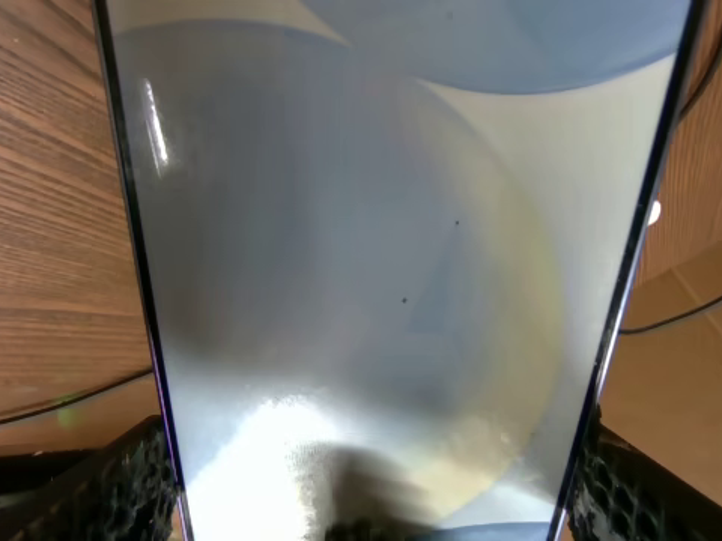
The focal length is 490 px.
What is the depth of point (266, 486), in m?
0.089
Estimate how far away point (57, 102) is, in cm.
15.1
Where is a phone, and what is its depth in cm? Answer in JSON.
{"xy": [391, 152], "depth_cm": 6.5}
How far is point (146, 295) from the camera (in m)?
0.073
